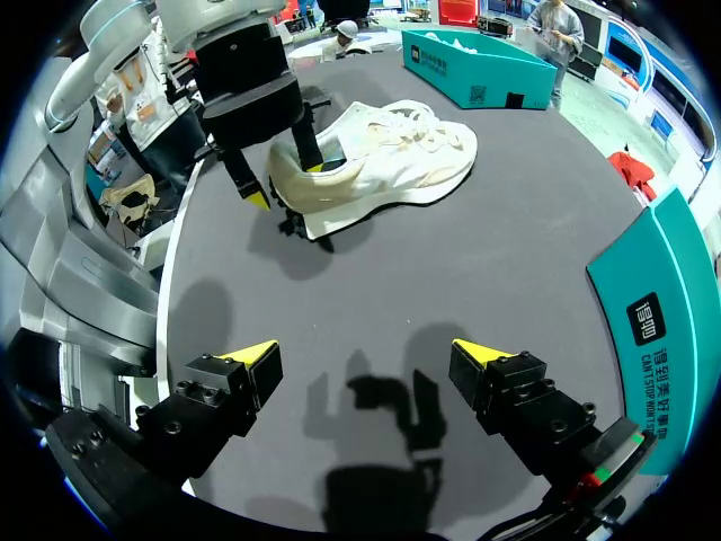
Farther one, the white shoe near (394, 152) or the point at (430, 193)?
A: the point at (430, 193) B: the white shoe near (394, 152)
A
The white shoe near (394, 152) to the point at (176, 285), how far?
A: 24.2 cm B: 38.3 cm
B
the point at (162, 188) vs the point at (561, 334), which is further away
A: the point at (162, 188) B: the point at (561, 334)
A
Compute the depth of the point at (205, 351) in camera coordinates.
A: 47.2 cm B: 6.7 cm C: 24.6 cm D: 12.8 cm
C
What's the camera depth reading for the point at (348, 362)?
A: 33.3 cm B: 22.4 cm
B
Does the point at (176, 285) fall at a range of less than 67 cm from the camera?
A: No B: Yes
B
